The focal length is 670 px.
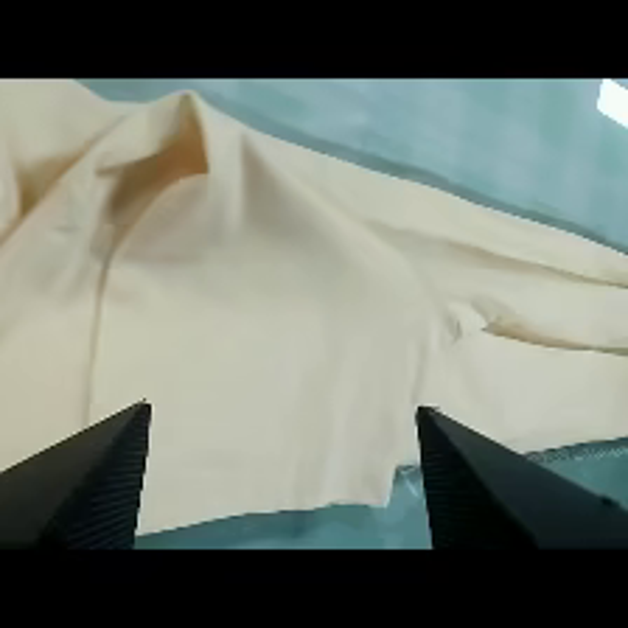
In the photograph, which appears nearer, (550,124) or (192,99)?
(192,99)

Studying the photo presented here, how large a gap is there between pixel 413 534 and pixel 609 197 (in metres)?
0.290

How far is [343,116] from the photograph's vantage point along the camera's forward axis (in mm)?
324

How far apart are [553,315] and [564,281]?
0.086ft

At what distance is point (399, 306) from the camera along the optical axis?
1.221 ft

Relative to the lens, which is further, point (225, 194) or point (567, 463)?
point (567, 463)

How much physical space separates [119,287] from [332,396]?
0.133 m

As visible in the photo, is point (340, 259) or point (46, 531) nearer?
point (46, 531)

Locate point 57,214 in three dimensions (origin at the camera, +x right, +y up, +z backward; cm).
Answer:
(-8.5, 4.0, -24.4)

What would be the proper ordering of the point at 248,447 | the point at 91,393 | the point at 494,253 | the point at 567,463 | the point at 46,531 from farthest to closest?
the point at 567,463 → the point at 494,253 → the point at 248,447 → the point at 91,393 → the point at 46,531

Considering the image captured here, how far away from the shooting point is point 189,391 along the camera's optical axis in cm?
29.2

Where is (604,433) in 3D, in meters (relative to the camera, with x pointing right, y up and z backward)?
(0.253, -0.088, -0.547)

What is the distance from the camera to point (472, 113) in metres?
0.384

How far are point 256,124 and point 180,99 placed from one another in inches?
1.53

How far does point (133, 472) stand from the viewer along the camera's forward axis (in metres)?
0.111

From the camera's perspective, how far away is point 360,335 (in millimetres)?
355

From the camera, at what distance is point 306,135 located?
0.313 m

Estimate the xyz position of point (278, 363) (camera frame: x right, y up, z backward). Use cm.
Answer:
(-0.6, -1.8, -32.2)

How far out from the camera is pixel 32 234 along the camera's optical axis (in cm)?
23.9

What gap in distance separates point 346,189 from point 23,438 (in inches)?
7.40

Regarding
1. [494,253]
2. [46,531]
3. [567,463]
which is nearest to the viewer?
[46,531]

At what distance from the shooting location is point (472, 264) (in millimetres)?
410
